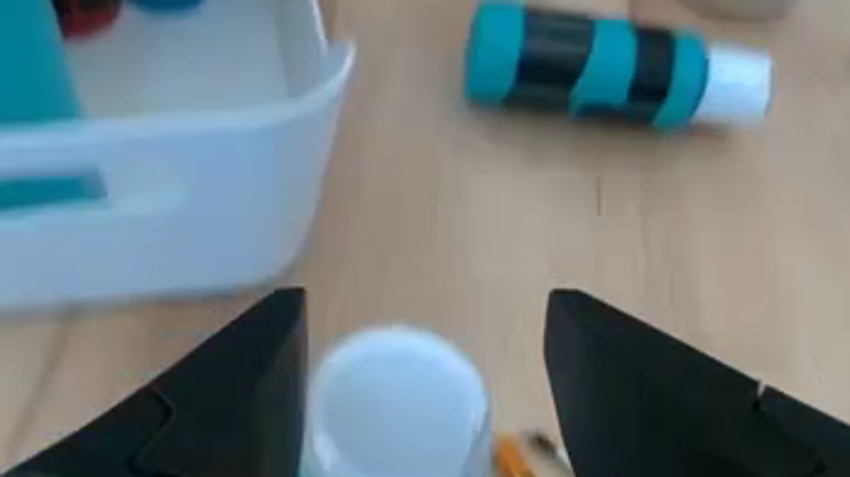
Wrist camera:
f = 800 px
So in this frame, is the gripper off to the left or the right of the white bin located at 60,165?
right
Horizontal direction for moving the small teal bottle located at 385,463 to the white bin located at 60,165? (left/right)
left
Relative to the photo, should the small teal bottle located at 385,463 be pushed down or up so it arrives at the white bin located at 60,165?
up
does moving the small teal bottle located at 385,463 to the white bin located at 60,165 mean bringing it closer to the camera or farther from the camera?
farther
